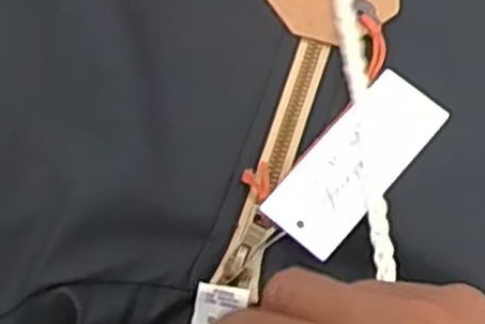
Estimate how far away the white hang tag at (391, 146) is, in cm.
31.1
